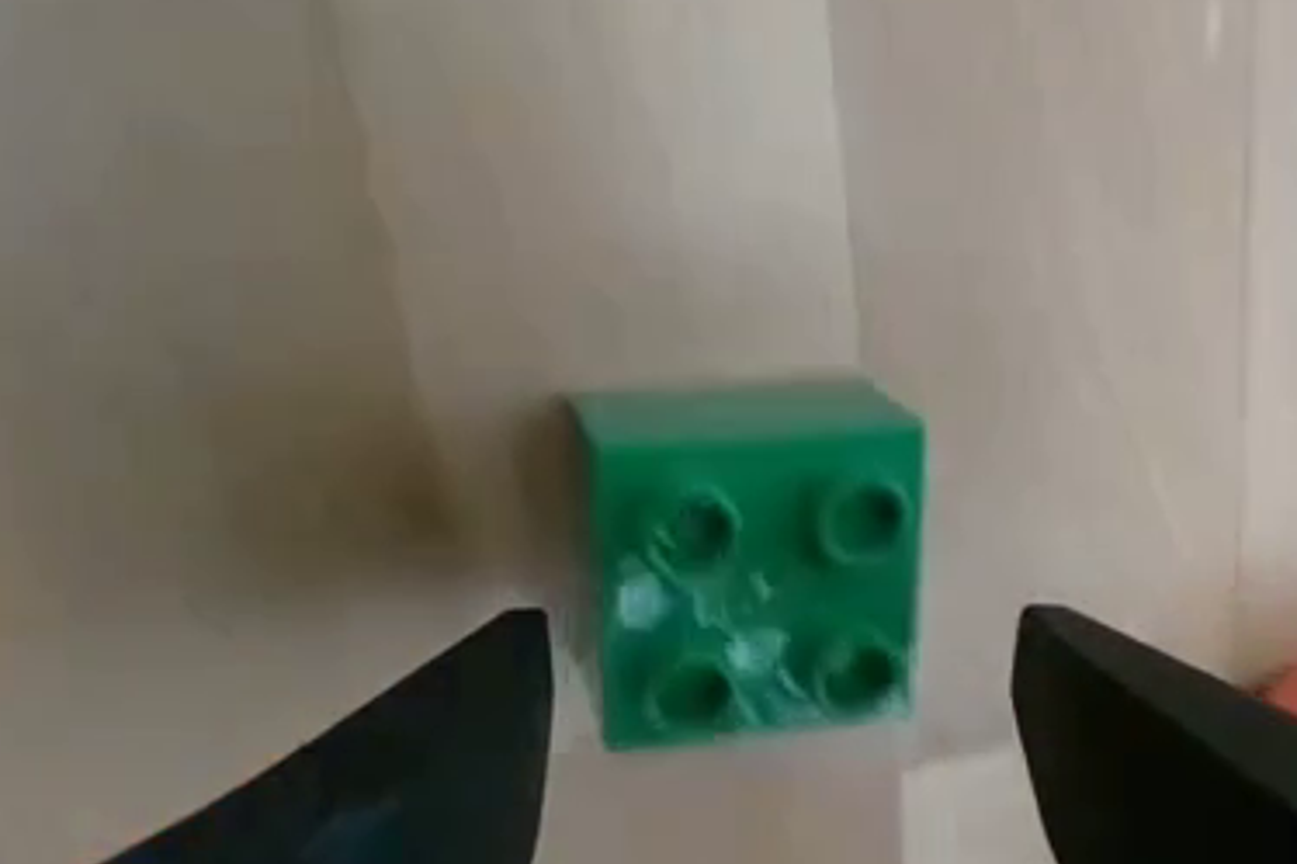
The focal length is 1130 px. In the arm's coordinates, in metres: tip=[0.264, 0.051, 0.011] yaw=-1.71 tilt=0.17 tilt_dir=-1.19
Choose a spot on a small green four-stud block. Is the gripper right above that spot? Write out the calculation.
Small green four-stud block: pixel (747, 570)
Going straight down, the gripper lands at: (786, 676)
Offset right in the image ≈ -0.005 m
Offset up in the image ≈ 0.011 m
Image right, in the arm's axes = (cos(yaw), sin(yaw)) = (cos(-1.71), sin(-1.71)) = (-0.139, -0.990)
Image up, in the arm's axes = (-sin(yaw), cos(yaw)) = (0.990, -0.139)
Move = offset right · image right + offset up · image up = -0.005 · (-0.139, -0.990) + 0.011 · (0.990, -0.139) = (0.012, 0.003) m
Goal = tip + move = (0.264, 0.051) + (0.012, 0.003) = (0.276, 0.054) m
Length of the move = √(0.012² + 0.003²) = 0.012 m
Lined up (within 0.02 m)? 0.012 < 0.02, so yes
